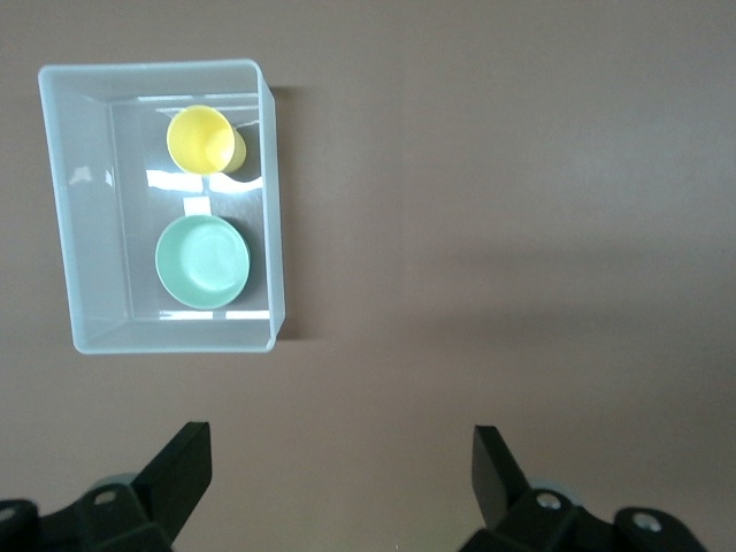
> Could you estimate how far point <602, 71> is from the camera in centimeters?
55.5
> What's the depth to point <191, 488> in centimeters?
13.5
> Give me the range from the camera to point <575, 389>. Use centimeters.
61.8
